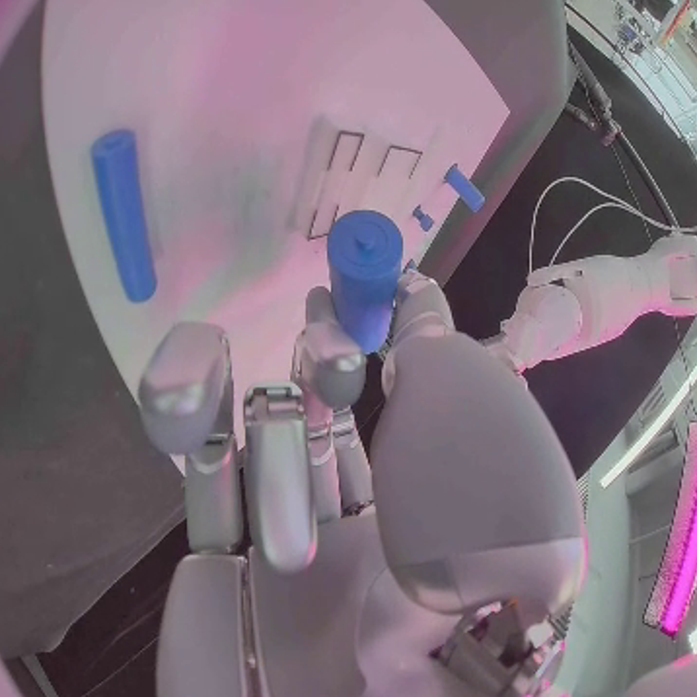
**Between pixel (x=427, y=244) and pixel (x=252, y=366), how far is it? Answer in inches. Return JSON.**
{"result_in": 10.7}

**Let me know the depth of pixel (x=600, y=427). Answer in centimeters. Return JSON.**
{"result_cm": 75.6}

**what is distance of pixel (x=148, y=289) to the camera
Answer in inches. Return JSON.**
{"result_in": 3.4}

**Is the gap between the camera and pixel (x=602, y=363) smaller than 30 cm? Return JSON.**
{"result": false}

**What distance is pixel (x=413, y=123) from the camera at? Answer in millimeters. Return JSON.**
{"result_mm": 154}

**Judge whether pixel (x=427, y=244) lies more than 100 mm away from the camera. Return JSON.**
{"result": true}

